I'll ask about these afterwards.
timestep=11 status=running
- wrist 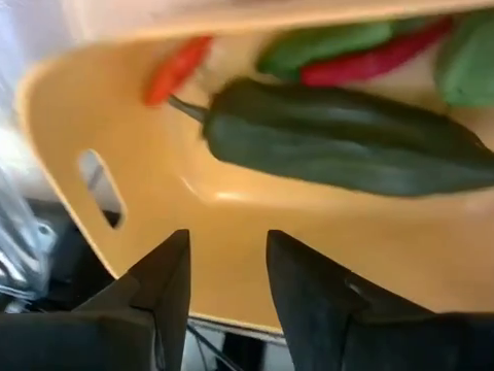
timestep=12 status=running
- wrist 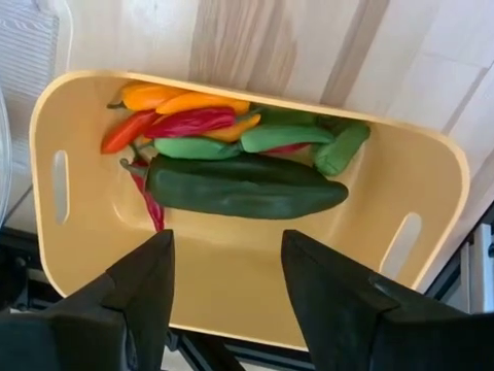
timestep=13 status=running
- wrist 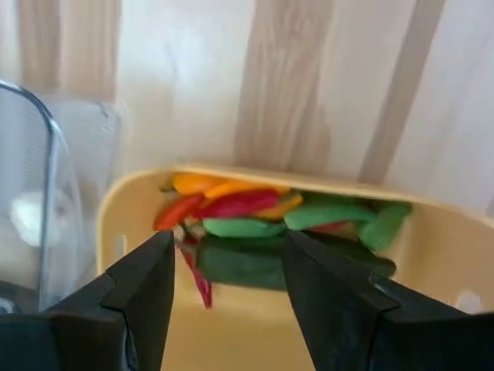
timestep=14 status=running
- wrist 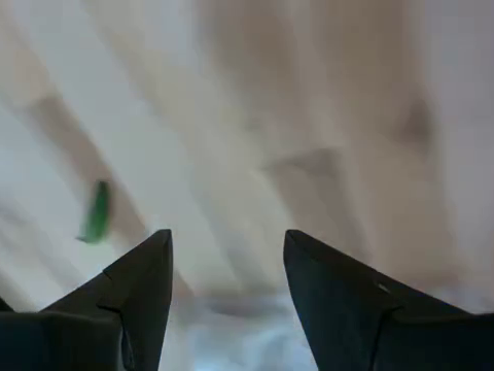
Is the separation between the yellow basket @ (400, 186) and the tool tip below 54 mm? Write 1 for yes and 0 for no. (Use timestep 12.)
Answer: 0
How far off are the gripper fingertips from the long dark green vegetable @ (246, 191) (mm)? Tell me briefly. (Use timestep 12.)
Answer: Something like 104 mm.
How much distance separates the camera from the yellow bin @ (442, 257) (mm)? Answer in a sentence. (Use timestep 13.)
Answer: The camera is 193 mm from the yellow bin @ (442, 257).
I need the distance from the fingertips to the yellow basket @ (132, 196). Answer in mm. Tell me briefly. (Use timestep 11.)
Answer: Around 88 mm, I'd say.
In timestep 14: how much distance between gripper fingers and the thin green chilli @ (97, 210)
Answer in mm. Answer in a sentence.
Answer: That's about 147 mm.
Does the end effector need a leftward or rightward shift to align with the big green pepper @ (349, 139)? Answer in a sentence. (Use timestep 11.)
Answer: I'd say right.
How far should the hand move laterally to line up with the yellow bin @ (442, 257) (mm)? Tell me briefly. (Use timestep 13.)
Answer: 132 mm right or so.
